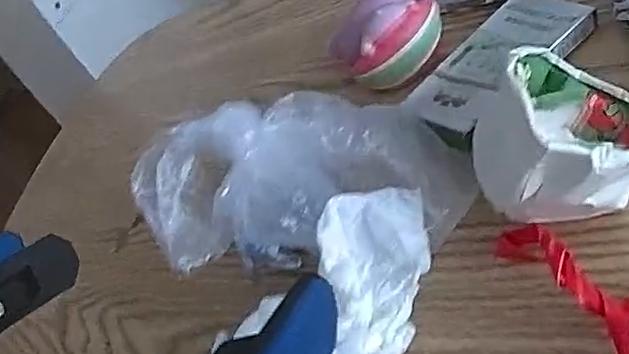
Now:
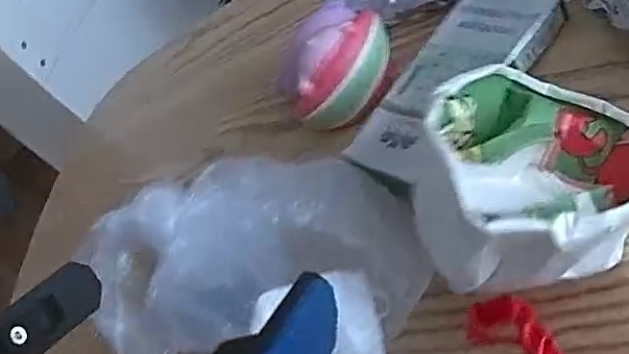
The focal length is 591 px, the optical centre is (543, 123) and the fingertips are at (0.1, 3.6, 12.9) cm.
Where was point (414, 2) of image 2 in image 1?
out of view
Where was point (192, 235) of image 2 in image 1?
[266, 149]
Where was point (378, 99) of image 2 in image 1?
[430, 70]
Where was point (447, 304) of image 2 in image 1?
[479, 233]
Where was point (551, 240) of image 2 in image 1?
[590, 162]
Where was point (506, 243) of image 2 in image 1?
[555, 161]
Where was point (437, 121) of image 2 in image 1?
[512, 72]
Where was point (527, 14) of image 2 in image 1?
[566, 18]
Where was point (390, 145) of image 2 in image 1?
[442, 104]
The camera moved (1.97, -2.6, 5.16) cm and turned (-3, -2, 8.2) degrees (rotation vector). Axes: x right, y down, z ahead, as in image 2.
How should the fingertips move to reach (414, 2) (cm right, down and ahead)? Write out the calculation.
Same point in image 1: out of view, so can't triangulate
Estimated depth: about 28.7 cm
Right of the camera: about -6.5 cm
Down from the camera: about -6.1 cm
From the fingertips = (right, down, depth) - fingertips = (-6.5, -6.1, 28.7) - (0.1, 3.6, 12.9) = (-6.6, -9.7, 15.8) cm
If I closed now, would that point be between the fingertips? no
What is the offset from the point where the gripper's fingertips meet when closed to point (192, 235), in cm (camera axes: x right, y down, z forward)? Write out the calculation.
Same point in image 1: (266, 149)
Lens distortion: too large to triangulate
Estimated depth: about 17.9 cm
Right of the camera: about -12.4 cm
Down from the camera: about 3.9 cm
From the fingertips = (right, down, depth) - fingertips = (-12.4, 3.9, 17.9) - (0.1, 3.6, 12.9) = (-12.5, 0.3, 5.0) cm
If I closed now, would that point be between the fingertips? no
